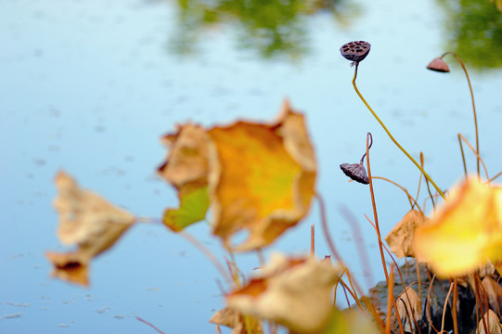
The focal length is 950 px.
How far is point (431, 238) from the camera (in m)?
1.588
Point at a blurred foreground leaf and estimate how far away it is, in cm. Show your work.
Position in the image: (83, 228)
Edges: (77, 282), (88, 191)
Size in pixels = √((88 − 77)² + (282 − 191)²) = 92 px
Actual size ≈ 16.3 cm
Distance = focal length × actual size / size in pixels = 950 × 16.3 / 92 = 168.3 cm
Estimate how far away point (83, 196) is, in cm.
170.9
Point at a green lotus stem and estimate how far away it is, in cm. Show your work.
Position in the image: (392, 137)
Edges: (352, 80), (444, 199)
Size in pixels = √((444 − 352)² + (199 − 80)²) = 150 px
Actual size ≈ 42.6 cm
Distance = focal length × actual size / size in pixels = 950 × 42.6 / 150 = 269.8 cm
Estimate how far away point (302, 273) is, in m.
1.556
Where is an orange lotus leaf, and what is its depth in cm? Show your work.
Position in the image: (262, 179)
Edges: (239, 250), (286, 103)
Size in pixels = √((286 − 239)² + (250 − 103)²) = 154 px
Actual size ≈ 27.6 cm
Distance = focal length × actual size / size in pixels = 950 × 27.6 / 154 = 170.3 cm
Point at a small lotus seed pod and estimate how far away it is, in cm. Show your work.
Position in the image: (355, 50)
Edges: (340, 52), (370, 48)
Size in pixels = √((370 − 340)² + (52 − 48)²) = 30 px
Actual size ≈ 8.2 cm
Distance = focal length × actual size / size in pixels = 950 × 8.2 / 30 = 259.7 cm
